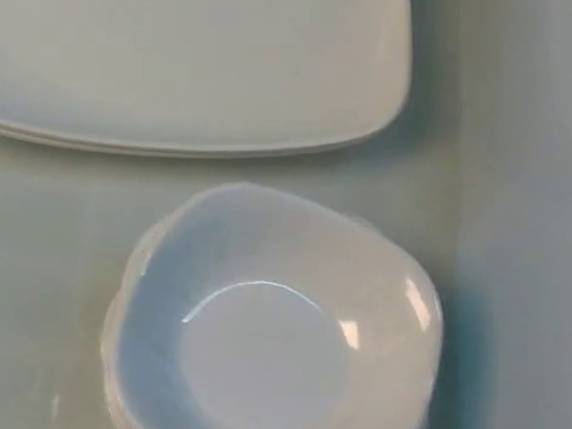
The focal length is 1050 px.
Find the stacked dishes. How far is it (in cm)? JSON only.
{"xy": [269, 348], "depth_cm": 42.7}
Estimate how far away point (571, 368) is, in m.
0.398
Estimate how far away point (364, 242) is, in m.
0.427
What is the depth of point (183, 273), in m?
0.419
